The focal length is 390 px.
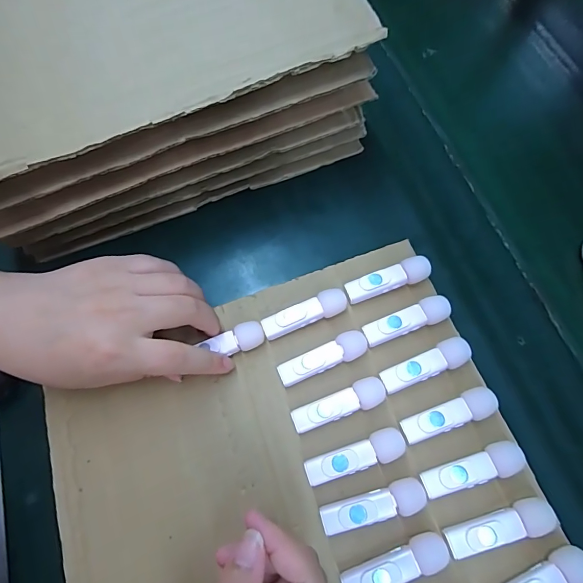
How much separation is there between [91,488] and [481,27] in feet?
1.838

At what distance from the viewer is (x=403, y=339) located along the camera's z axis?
0.938 ft

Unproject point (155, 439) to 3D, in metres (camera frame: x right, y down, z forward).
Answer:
(-0.095, 0.103, 0.275)

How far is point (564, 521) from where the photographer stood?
9.24 inches

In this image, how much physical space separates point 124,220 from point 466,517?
0.323 m

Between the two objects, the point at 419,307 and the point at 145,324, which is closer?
the point at 145,324

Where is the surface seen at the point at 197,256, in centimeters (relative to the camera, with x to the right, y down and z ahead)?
(-7.9, -2.9, 32.8)

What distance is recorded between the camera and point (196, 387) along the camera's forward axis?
287mm

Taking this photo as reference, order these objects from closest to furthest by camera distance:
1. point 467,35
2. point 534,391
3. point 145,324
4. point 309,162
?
point 145,324 → point 534,391 → point 309,162 → point 467,35

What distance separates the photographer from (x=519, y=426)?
0.844 ft

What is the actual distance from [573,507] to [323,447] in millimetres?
153

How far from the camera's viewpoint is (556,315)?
1.000 feet

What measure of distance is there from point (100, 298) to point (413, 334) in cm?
21.1

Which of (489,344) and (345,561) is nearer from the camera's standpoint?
(345,561)

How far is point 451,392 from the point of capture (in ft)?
0.884

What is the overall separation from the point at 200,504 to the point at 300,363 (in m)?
0.112

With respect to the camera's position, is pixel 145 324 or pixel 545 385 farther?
pixel 545 385

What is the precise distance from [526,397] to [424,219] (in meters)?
0.151

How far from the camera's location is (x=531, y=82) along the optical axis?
40.2 centimetres

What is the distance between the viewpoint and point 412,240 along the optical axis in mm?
314

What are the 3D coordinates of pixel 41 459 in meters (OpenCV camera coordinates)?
(-0.176, 0.118, 0.278)

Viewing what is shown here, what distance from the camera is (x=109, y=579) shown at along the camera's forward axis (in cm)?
24.4

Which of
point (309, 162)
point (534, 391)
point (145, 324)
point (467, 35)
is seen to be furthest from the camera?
point (467, 35)
